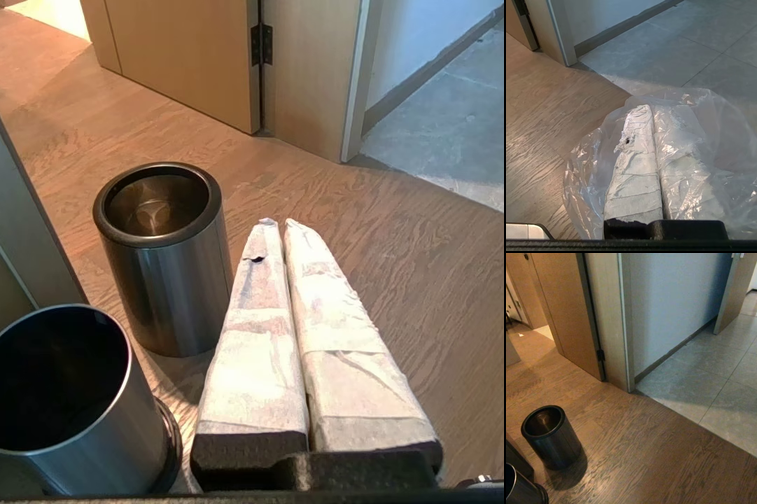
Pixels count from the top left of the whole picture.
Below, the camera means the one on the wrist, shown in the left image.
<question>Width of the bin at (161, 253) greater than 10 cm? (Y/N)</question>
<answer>Y</answer>
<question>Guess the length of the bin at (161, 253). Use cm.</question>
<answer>36.5 cm</answer>
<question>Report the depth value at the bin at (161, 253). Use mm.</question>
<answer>687 mm</answer>
